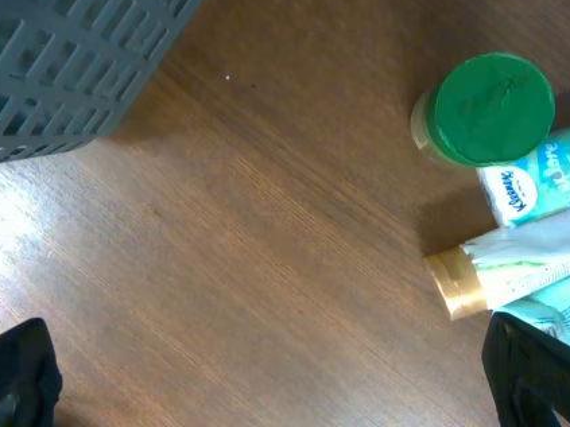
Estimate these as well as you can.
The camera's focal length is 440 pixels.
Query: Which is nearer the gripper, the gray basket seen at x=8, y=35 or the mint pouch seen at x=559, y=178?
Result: the gray basket
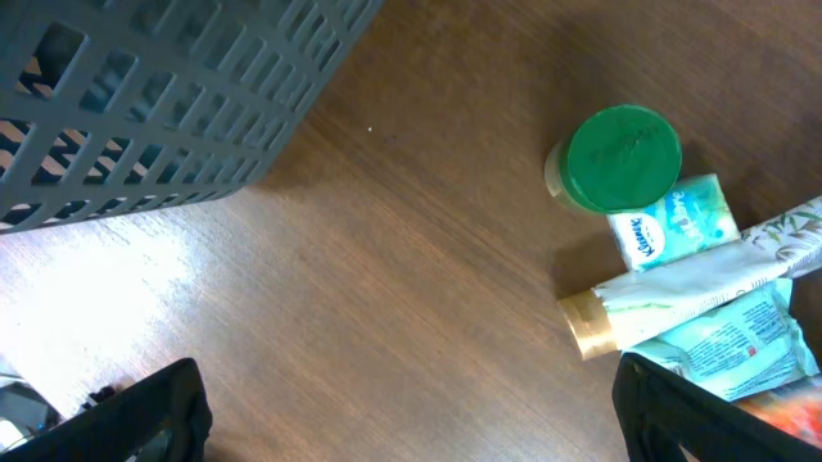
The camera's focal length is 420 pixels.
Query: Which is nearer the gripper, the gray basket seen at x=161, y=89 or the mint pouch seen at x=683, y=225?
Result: the gray basket
